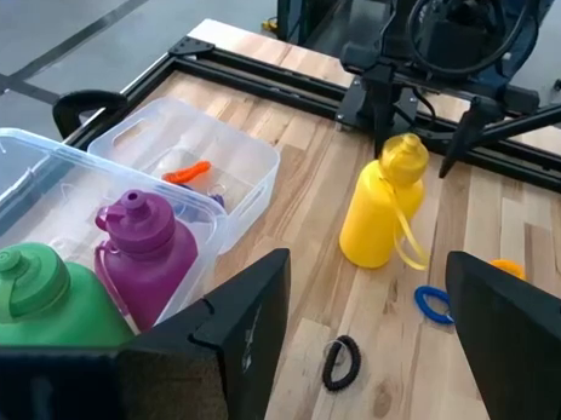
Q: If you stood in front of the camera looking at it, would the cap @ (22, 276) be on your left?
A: no
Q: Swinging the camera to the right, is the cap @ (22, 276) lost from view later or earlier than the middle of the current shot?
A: earlier
